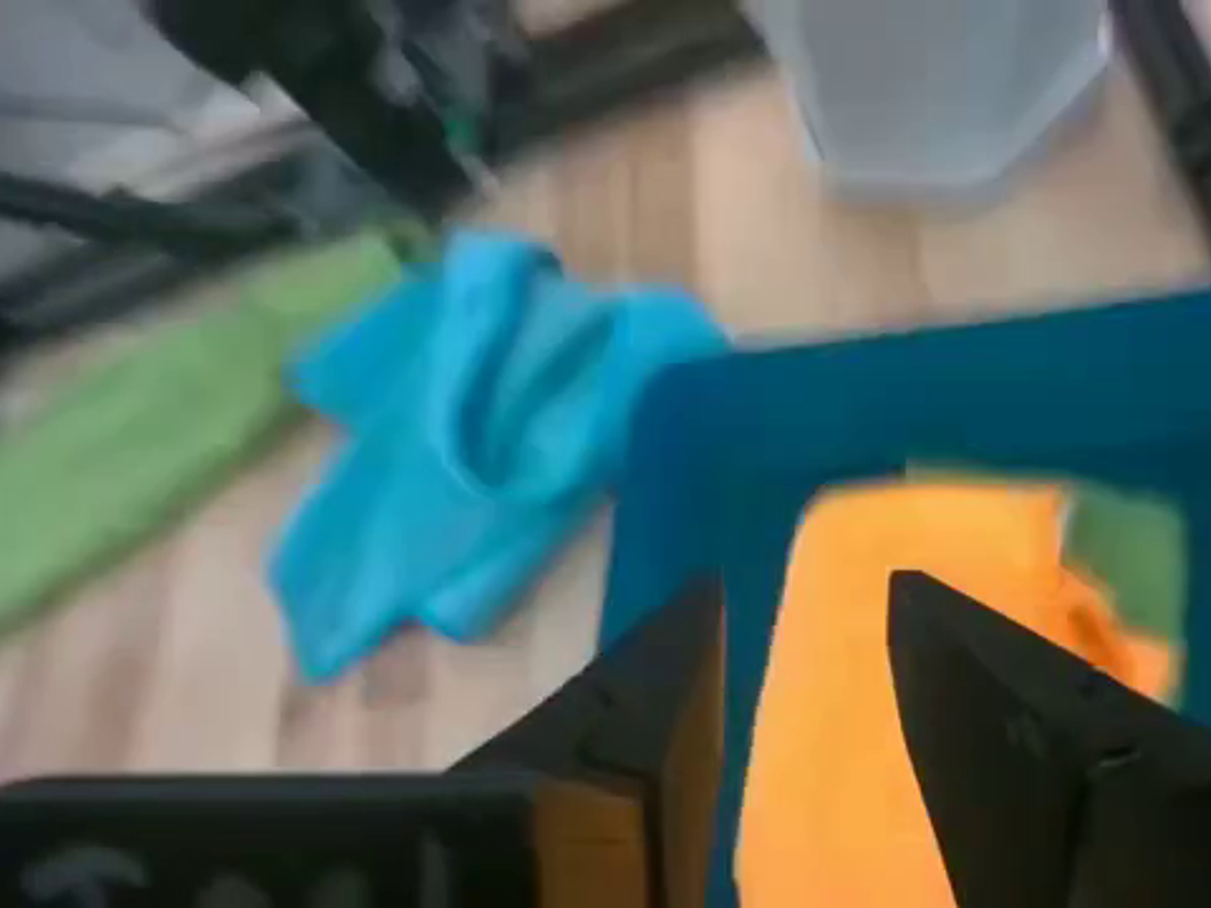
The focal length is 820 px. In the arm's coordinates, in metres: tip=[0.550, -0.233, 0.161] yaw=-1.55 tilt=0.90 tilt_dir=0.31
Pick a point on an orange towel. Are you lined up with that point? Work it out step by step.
Orange towel: at (864, 682)
Spot straight below the gripper: (951, 760)
Error right in the image ~ -0.015 m
Error up in the image ~ 0.013 m
Image right, in the arm's axes = (cos(yaw), sin(yaw)) = (cos(-1.55), sin(-1.55)) = (0.021, -1.000)
Image up, in the arm's axes = (-sin(yaw), cos(yaw)) = (1.000, 0.021)
Move = error right * image right + error up * image up = -0.015 * (0.021, -1.000) + 0.013 * (1.000, 0.021) = (0.013, 0.015) m
Goal = tip + move = (0.550, -0.233) + (0.013, 0.015) = (0.563, -0.218) m
Distance to move = sqrt(0.013**2 + 0.015**2) = 0.01985 m
Lined up (within 0.02 m)? 0.01985 < 0.02, so yes
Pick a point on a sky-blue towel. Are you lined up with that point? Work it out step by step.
Sky-blue towel: at (462, 442)
Spot straight below the gripper: (951, 760)
Error right in the image ~ -0.169 m
Error up in the image ~ 0.124 m
Image right, in the arm's axes = (cos(yaw), sin(yaw)) = (cos(-1.55), sin(-1.55)) = (0.021, -1.000)
Image up, in the arm's axes = (-sin(yaw), cos(yaw)) = (1.000, 0.021)
Move = error right * image right + error up * image up = -0.169 * (0.021, -1.000) + 0.124 * (1.000, 0.021) = (0.120, 0.172) m
Goal = tip + move = (0.550, -0.233) + (0.120, 0.172) = (0.670, -0.061) m
Distance to move = sqrt(0.120**2 + 0.172**2) = 0.210 m
Lined up (within 0.02 m)? 0.210 >= 0.02, so no
